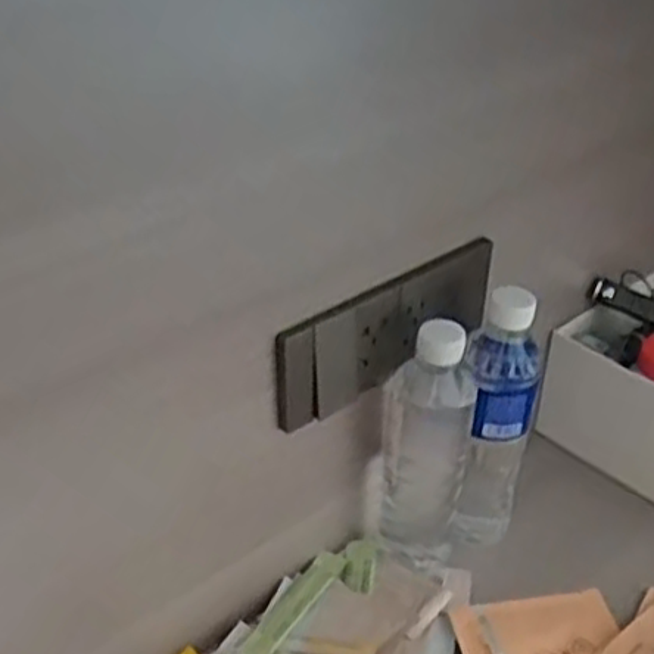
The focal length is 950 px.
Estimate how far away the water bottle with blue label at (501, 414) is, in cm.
72.0
